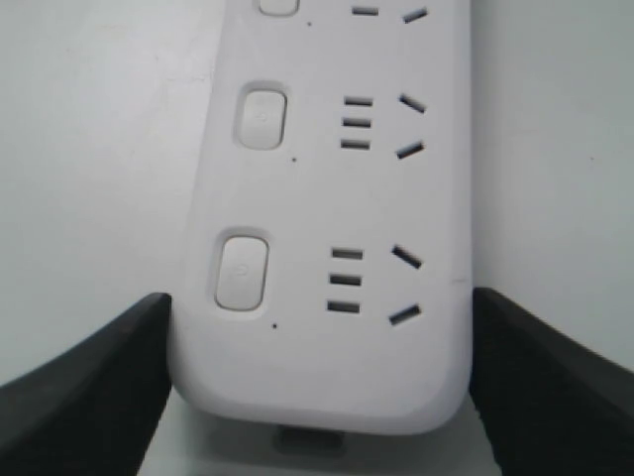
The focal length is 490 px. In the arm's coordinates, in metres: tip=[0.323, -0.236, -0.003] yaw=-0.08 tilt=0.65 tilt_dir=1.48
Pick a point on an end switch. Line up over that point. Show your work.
End switch: at (243, 271)
Where the gripper would land: (320, 348)
Error right in the picture ≈ -0.018 m
Error up in the picture ≈ 0.015 m
Picture right, in the arm's axes = (cos(yaw), sin(yaw)) = (cos(-0.08), sin(-0.08)) = (0.997, -0.080)
Picture up, in the arm's axes = (-sin(yaw), cos(yaw)) = (0.080, 0.997)
Move = error right × picture right + error up × picture up = -0.018 × (0.997, -0.080) + 0.015 × (0.080, 0.997) = (-0.017, 0.016) m
Target = tip + move = (0.323, -0.236) + (-0.017, 0.016) = (0.306, -0.220) m
Length of the move = √((-0.017)² + 0.016²) = 0.023 m
Lined up before moving (within 0.02 m)? 0.023 ≥ 0.02, so no
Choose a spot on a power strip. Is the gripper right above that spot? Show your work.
Power strip: at (327, 198)
Where the gripper would land: (320, 348)
Error right in the picture ≈ 0.001 m
Error up in the picture ≈ 0.031 m
Picture right, in the arm's axes = (cos(yaw), sin(yaw)) = (cos(-0.08), sin(-0.08)) = (0.997, -0.080)
Picture up, in the arm's axes = (-sin(yaw), cos(yaw)) = (0.080, 0.997)
Move = error right × picture right + error up × picture up = 0.001 × (0.997, -0.080) + 0.031 × (0.080, 0.997) = (0.003, 0.031) m
Target = tip + move = (0.323, -0.236) + (0.003, 0.031) = (0.326, -0.205) m
Length of the move = √(0.003² + 0.031²) = 0.031 m
Lined up (within 0.02 m)? 0.031 ≥ 0.02, so no
